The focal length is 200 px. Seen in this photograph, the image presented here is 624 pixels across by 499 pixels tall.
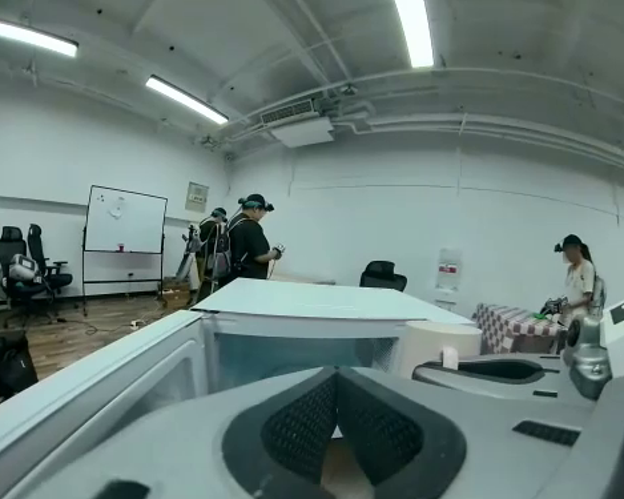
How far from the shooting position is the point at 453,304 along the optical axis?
200.0cm

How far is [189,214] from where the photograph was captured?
3.656 m

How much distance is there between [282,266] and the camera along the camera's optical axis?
338.2cm

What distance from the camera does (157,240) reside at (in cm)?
283.3

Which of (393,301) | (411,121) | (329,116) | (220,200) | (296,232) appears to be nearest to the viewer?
(393,301)

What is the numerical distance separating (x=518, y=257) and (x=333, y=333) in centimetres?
272.5

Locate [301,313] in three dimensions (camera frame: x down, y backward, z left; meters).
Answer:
(0.090, -0.275, 0.016)

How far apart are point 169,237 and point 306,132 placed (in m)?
2.973

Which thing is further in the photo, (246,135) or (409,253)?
(246,135)

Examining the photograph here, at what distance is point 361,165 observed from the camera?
2.854 metres

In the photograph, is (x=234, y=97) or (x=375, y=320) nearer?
(x=375, y=320)

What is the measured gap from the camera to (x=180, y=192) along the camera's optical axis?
135.69 inches

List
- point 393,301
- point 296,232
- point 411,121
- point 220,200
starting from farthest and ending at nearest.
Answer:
point 220,200, point 296,232, point 411,121, point 393,301

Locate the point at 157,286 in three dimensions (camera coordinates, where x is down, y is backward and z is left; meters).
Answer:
(0.611, -3.189, 2.811)

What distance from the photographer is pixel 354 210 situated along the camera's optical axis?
2.836m

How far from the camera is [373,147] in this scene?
2788 mm

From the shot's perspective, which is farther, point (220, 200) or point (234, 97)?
point (220, 200)

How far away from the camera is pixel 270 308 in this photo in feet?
0.948

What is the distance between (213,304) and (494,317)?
82.79 inches

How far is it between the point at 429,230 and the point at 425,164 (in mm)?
928

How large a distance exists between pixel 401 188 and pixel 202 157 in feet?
12.239

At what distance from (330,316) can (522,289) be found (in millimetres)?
2733

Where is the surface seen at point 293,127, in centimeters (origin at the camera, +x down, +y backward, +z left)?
(-176.0, -270.4, 29.3)
